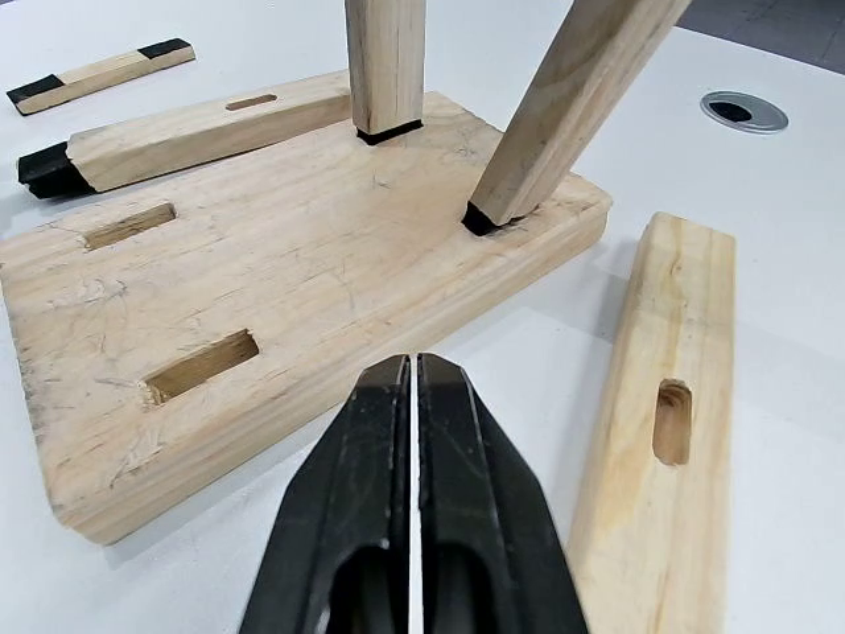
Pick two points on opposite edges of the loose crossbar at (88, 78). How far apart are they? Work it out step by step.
Actual size ≈ 13.1 cm
Endpoints: (15, 104), (190, 44)
Apparent size = √((190 − 15)² + (104 − 44)²) = 185 px
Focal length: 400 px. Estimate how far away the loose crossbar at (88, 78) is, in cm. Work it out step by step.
Distance from the camera = focal length × actual size / apparent size = 400 × 13.1 / 185 = 28.3 cm
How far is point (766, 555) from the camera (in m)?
0.13
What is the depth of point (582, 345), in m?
0.17
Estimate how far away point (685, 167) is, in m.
0.24
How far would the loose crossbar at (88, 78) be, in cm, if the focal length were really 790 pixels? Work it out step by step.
Distance from the camera = focal length × actual size / apparent size = 790 × 13.1 / 185 = 55.9 cm
